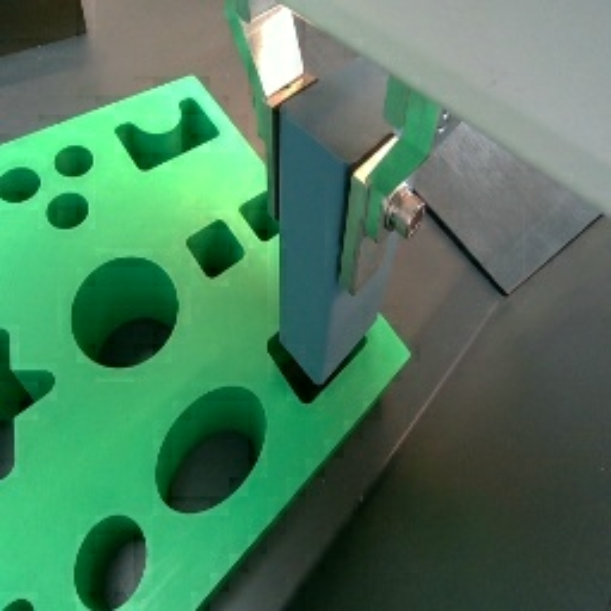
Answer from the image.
The range from the camera to pixel (199, 101) is 278 millimetres.
Going straight from pixel (426, 368) to pixel (130, 48) covers 358 millimetres.
The camera is separated from pixel (130, 48) by 368 millimetres.
The photo places pixel (373, 106) at a depth of 125 millimetres.
The additional distance from the camera to pixel (51, 235), beyond pixel (557, 118), is 145 millimetres.
